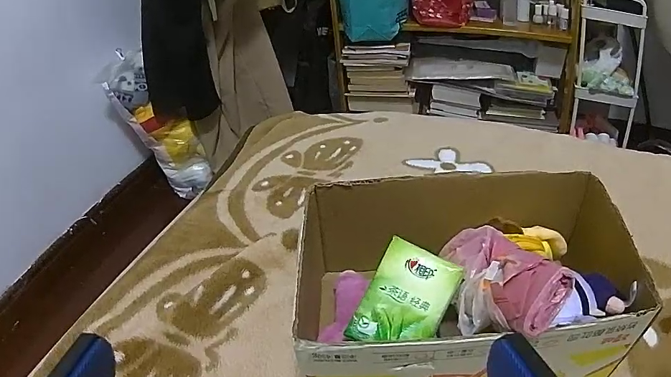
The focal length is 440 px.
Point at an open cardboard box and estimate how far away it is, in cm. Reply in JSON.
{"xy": [458, 368], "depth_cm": 25.4}
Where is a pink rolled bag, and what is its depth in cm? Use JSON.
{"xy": [513, 280], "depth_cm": 22.7}
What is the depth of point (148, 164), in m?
1.420
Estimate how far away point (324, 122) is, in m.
0.720
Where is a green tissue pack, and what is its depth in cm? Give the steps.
Position in the image: (402, 294)
Edge pixels: (369, 285), (441, 320)
Size in the image = sqrt((441 - 369)**2 + (320 - 285)**2) = 80 px
True size ~ 5.2 cm
Distance from the camera = focal length * true size / size in the image = 440 * 5.2 / 80 = 28.6 cm
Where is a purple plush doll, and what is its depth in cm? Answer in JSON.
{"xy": [605, 298], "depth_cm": 24.5}
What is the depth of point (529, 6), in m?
1.063
